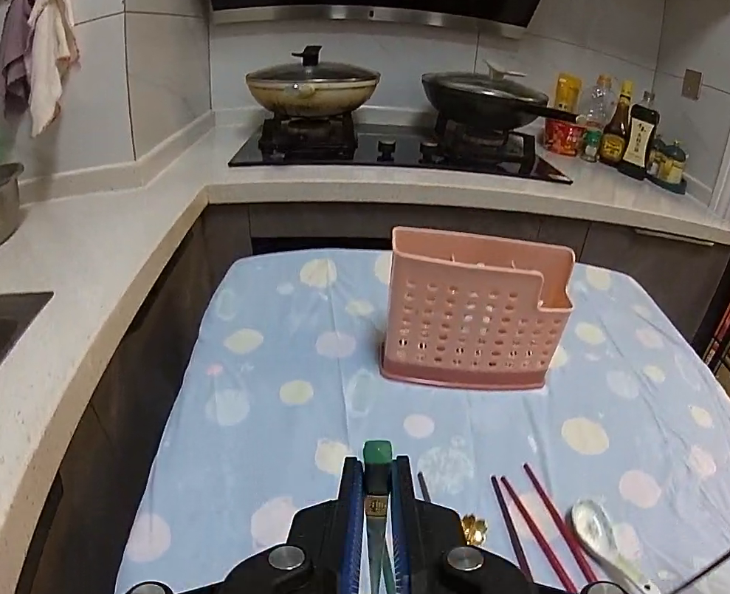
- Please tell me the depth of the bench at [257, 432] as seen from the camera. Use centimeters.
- 39.6 centimeters
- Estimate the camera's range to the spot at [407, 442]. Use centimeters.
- 39.7 centimeters
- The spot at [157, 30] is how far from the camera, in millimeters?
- 773 millimeters
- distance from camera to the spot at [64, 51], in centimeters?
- 60.8 centimeters
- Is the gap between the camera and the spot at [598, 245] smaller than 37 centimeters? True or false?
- False
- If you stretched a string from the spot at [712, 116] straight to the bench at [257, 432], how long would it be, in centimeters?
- 141.8 centimeters
